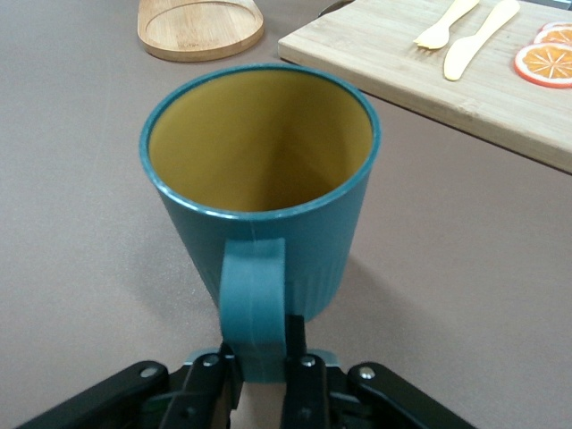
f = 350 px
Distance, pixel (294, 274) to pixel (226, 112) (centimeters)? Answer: 7 cm
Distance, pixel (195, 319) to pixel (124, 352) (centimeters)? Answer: 4 cm
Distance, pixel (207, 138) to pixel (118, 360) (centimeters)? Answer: 11 cm
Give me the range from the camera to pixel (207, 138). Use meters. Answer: 0.14 m
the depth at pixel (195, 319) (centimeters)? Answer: 18 cm
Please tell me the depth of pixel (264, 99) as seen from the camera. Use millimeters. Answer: 132 mm
